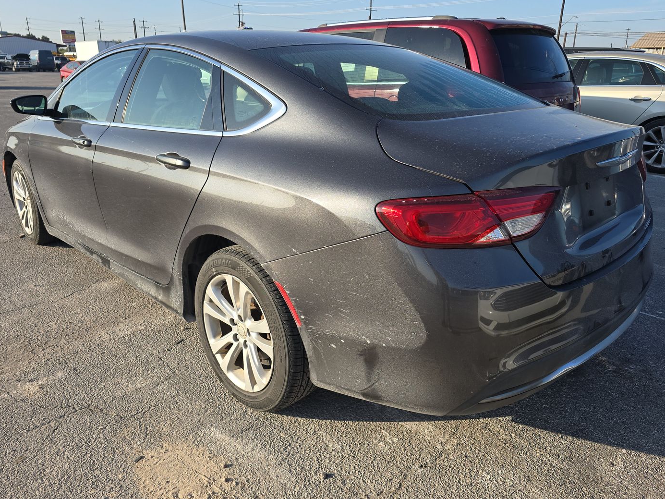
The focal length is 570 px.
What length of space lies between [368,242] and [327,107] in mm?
648

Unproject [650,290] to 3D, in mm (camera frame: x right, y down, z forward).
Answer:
(2124, 275, 3784)

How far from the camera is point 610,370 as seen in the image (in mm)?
2829

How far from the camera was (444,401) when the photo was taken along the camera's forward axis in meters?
1.97

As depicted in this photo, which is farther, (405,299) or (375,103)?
(375,103)

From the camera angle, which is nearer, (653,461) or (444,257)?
(444,257)

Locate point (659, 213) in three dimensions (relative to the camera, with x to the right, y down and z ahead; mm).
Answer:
(3240, -357, 5591)

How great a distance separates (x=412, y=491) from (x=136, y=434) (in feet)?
3.80

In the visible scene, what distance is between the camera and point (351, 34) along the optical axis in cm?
648

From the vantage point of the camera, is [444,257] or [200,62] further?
[200,62]

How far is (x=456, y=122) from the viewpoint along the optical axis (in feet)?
7.43

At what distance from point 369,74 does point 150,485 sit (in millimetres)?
1992

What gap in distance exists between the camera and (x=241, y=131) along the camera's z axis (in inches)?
95.9

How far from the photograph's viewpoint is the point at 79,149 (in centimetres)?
343

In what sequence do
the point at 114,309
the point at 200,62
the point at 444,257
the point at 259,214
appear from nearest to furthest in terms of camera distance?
the point at 444,257 < the point at 259,214 < the point at 200,62 < the point at 114,309

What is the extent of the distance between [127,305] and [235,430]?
153cm

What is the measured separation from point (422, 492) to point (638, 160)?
5.62 ft

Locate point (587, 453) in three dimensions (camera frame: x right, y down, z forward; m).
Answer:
(1.02, 0.81, 2.28)

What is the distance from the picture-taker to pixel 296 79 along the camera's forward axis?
7.83 feet

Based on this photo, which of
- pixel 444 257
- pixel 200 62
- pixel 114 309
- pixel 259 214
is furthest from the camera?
pixel 114 309

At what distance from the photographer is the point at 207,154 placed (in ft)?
8.17

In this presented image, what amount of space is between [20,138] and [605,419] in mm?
4284

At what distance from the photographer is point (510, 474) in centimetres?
218
